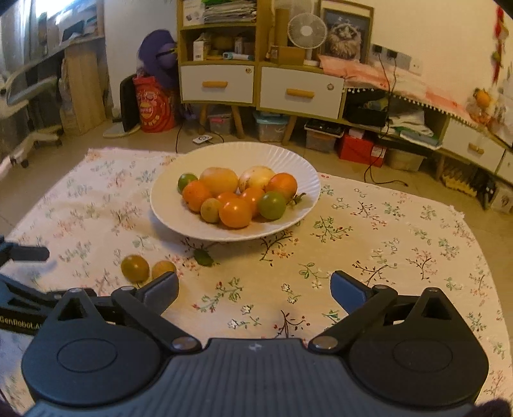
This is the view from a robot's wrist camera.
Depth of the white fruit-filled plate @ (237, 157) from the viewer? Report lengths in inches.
The white fruit-filled plate @ (237, 157) lies at roughly 14.0 in from the camera.
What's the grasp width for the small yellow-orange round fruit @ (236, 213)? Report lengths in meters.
To grasp the small yellow-orange round fruit @ (236, 213), the gripper must open about 0.031 m.
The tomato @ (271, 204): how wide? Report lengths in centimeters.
The real width of the tomato @ (271, 204) is roughly 2.8 cm.
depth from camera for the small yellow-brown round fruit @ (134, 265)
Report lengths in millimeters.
Relative to the camera, the small yellow-brown round fruit @ (134, 265) sits at a depth of 215 mm.
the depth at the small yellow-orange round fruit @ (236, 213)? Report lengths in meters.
Looking through the camera, the small yellow-orange round fruit @ (236, 213) is about 0.232 m away.
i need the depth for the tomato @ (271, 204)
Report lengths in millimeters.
In camera coordinates, the tomato @ (271, 204) has a depth of 241 mm.
